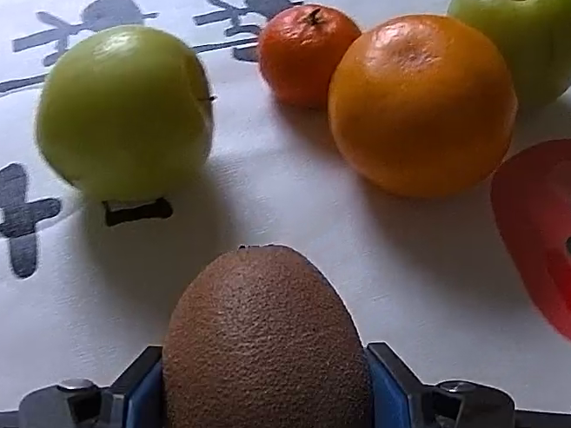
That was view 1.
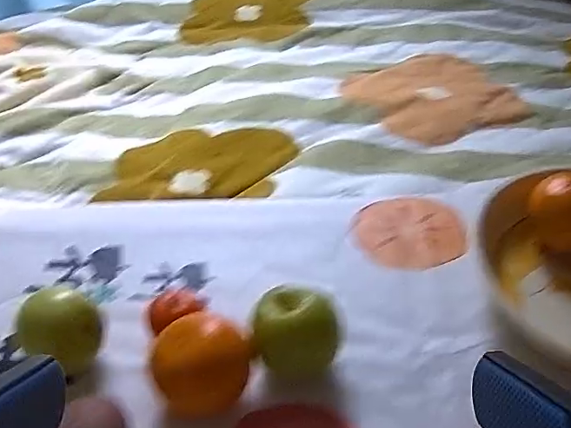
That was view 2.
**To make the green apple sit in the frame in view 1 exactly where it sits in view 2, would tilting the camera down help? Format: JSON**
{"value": "no"}

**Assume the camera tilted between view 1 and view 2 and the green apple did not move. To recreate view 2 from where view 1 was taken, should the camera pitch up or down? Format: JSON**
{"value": "up"}

